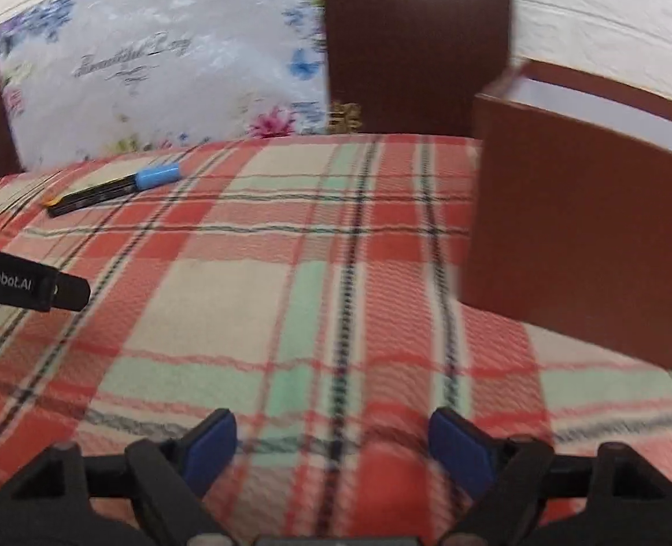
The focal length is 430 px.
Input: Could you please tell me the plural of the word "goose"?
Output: It's "geese".
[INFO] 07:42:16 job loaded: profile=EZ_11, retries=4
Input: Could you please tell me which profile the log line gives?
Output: The log line gives the profile as EZ_11.
Input: Find the depth of the spot at (x=410, y=508). No need to be exact.
Output: ~0.12 metres
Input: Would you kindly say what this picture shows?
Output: It shows a plaid cloth with a dark pen-like object with a blue end and an open brown box on it, seen from above a gripper's two fingers.
Input: Which is farther out, the spot at (x=649, y=427) or the point seen at (x=413, y=35)?
Output: the point seen at (x=413, y=35)
Input: Tell me the distance between the camera and the checked cloth seen at (x=268, y=289). No need to be exact.
Output: ~0.23 metres
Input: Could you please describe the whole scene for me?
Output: A red, cream and green plaid cloth covers the surface, with an open brown box on the right and a black pen-like object with a blue end on the left. Behind them are a white flowery covering, a dark brown panel and a pale wall. Dark gripper parts with blue fingertips appear along the bottom edge.
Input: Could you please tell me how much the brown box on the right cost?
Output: Sorry, the photo can't tell me.
